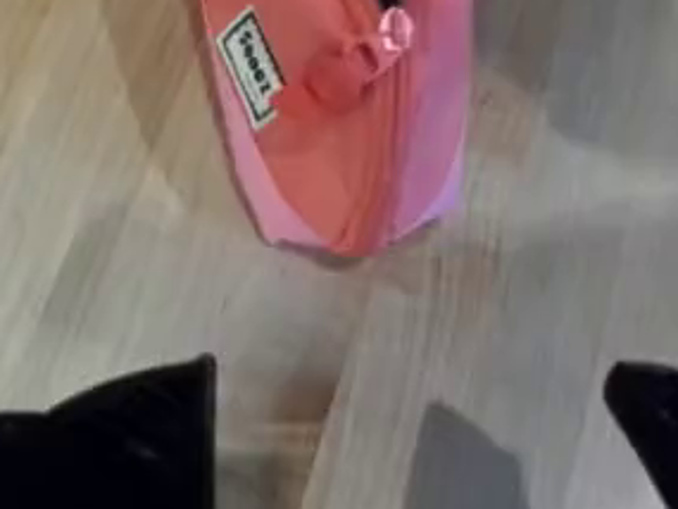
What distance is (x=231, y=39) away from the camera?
0.302 meters

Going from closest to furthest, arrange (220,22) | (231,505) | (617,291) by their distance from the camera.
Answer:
(231,505)
(220,22)
(617,291)

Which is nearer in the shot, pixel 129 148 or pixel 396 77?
pixel 396 77

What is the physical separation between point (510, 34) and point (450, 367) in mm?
144

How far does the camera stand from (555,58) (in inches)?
14.90

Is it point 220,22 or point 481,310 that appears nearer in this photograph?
point 220,22

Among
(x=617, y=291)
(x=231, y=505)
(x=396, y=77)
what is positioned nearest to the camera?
(x=396, y=77)

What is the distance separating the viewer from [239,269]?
312 mm

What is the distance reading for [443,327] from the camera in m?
0.327

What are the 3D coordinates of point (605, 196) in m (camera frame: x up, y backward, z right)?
(0.022, -0.364, 0.104)

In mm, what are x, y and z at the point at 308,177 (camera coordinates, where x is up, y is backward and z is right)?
(25, -288, -11)

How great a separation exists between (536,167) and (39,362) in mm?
207

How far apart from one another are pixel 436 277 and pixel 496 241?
0.096 feet

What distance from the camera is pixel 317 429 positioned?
302 mm

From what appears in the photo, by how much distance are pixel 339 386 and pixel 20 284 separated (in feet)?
0.387

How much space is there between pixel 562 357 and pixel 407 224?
3.38 inches

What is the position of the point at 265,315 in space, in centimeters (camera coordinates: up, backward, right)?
(-2.2, -31.0, -2.7)

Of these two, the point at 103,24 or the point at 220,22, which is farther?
the point at 103,24

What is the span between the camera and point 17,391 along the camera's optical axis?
277 millimetres

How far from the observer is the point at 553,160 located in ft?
1.190

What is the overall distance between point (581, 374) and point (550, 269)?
41 millimetres

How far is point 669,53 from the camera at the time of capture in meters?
0.394

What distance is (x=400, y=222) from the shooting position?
0.293 metres
